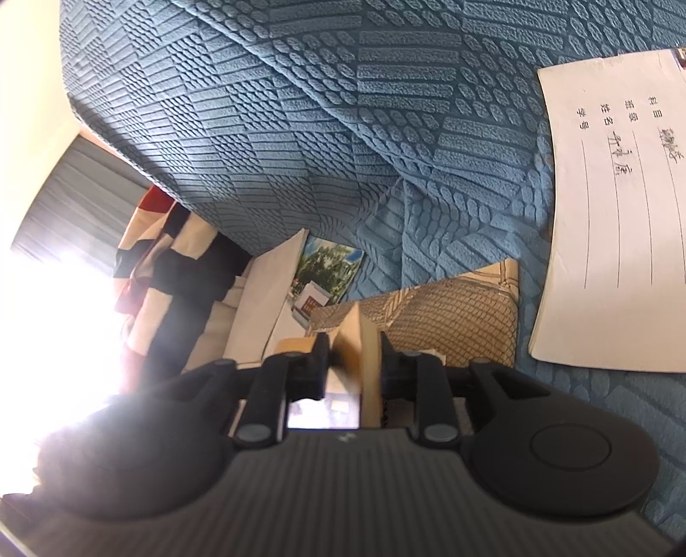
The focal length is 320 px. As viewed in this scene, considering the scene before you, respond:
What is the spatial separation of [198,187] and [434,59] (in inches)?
15.37

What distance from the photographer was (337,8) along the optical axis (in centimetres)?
14.8

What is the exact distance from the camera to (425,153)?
20.8cm

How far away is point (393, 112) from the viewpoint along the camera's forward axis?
19.8cm

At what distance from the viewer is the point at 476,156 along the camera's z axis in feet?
0.61

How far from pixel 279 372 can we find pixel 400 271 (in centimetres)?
15.4

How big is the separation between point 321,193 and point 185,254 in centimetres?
29.5

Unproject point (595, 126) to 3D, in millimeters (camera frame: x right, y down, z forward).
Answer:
(129, -74, 116)

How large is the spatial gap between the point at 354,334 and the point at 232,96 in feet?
0.87

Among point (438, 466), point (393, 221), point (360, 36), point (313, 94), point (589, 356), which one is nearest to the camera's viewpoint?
point (438, 466)

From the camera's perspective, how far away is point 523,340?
11.6 centimetres

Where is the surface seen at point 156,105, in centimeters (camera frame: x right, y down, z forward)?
(-23.6, -19.9, 30.2)

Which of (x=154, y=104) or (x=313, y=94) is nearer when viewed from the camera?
(x=313, y=94)

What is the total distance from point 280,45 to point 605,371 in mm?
251

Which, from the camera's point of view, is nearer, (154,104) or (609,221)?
(609,221)

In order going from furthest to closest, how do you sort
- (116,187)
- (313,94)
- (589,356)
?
1. (116,187)
2. (313,94)
3. (589,356)

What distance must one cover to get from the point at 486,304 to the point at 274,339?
259 mm

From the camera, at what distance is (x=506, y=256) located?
0.479 ft

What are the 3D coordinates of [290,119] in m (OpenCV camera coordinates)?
(-0.053, -0.134, 0.263)

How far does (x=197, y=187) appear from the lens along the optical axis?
0.43m

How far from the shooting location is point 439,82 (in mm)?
171

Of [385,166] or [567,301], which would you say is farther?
[385,166]

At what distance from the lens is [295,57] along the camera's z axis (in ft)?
0.59
